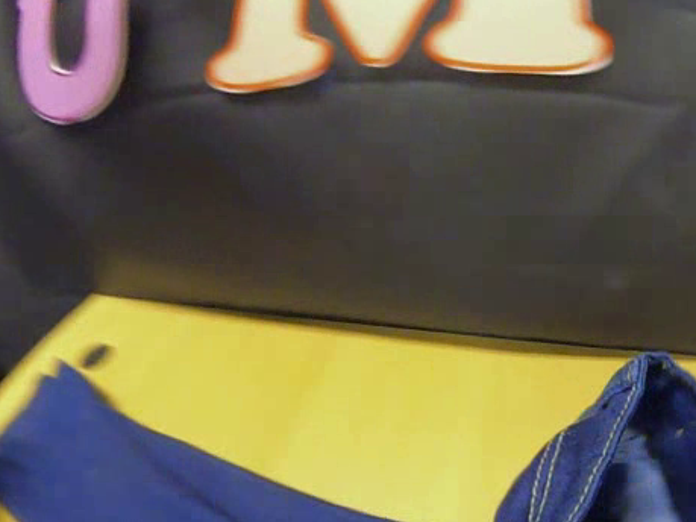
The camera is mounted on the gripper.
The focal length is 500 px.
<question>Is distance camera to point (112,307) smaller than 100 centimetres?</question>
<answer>yep</answer>
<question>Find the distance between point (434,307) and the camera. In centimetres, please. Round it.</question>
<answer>49</answer>
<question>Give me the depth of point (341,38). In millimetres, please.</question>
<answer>360</answer>
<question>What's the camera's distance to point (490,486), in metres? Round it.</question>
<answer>0.32</answer>
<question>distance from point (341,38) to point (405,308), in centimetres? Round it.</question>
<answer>30</answer>
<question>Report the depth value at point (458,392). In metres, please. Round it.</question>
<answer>0.41</answer>
